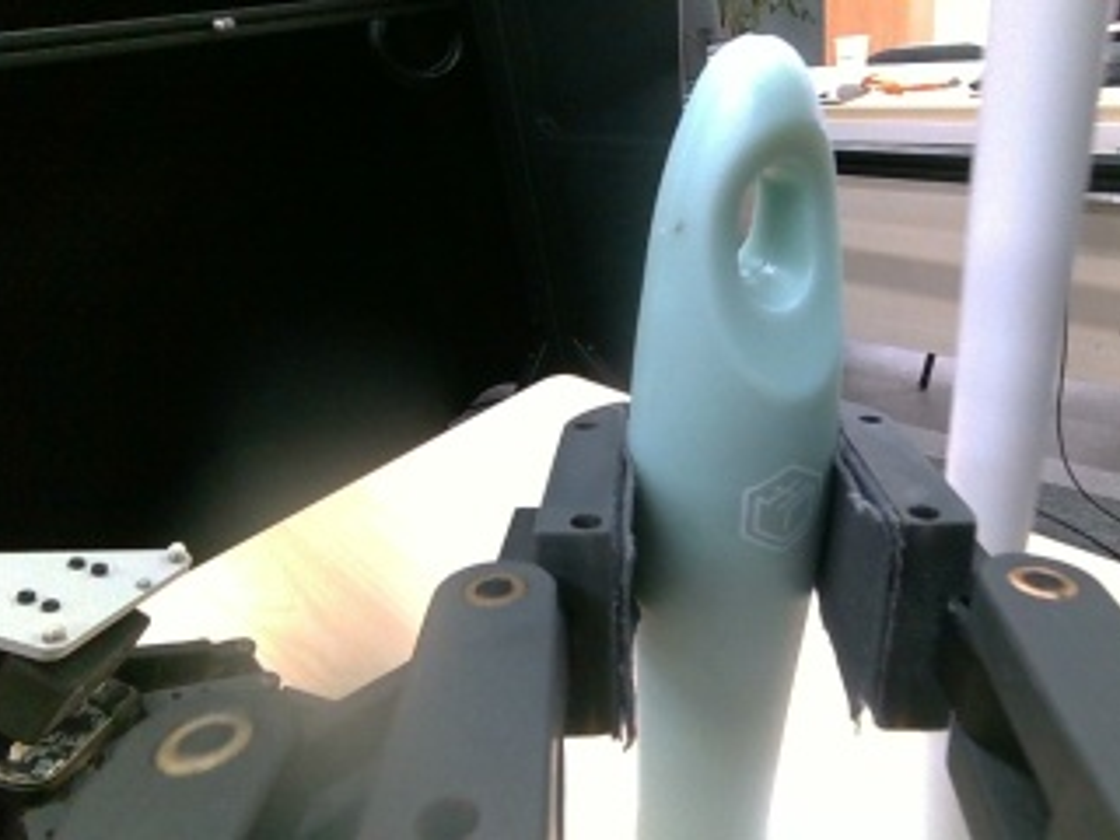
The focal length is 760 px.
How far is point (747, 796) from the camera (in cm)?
12.2
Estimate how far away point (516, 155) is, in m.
1.62
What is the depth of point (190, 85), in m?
1.21
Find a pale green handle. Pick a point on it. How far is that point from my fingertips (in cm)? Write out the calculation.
Where the fingertips would meet: at (713, 463), depth ≈ 11.2 cm
Pale green handle: at (733, 407), depth ≈ 8.3 cm
Forward = object depth - fingertip depth = 8.3 - 11.2 = -2.9 cm
Right of the fingertips ≈ 0.0 cm
Down from the fingertips ≈ -0.8 cm
Distance = √(forward² + right² + down²) = √((-2.9)² + 0.0² + (-0.8)²) = 3.0 cm
